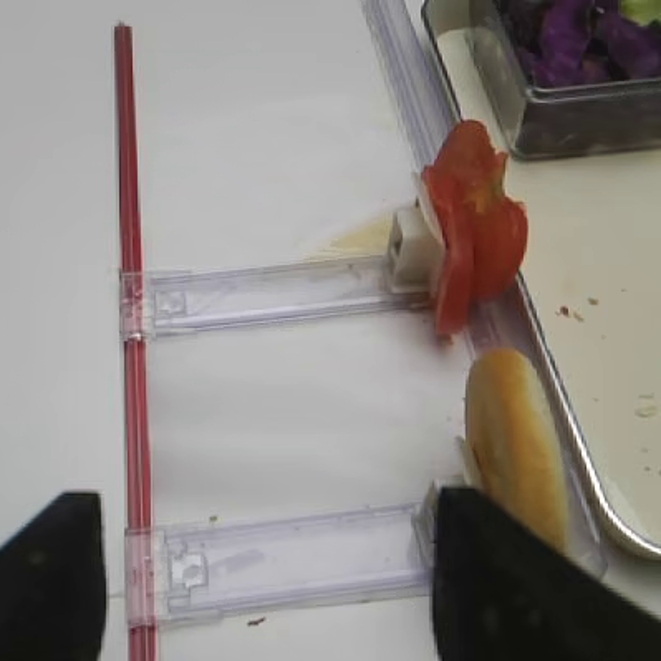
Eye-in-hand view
1. Tell the distance of the fingers tips to the tray located at (651, 260). Give it in mm. Reply in plain English.
Distance from the fingertips to the tray located at (651, 260): 354 millimetres.
2. I need to center on the red strip. Shift left or right? Use a full sentence.
In the photo, the red strip is found to the left of the gripper.
3. Using the camera on my hand, how far up or down is the red strip from where I point in mm? Use a full sentence.
From the hand camera's perspective, the red strip is offset from the gripper centerline by 149 millimetres down.
4. How much approach distance remains between the fingertips and the red strip in mm? Use a full sentence.
Moving straight along its axis, the tool tip reaches the level of the red strip after 149 millimetres.
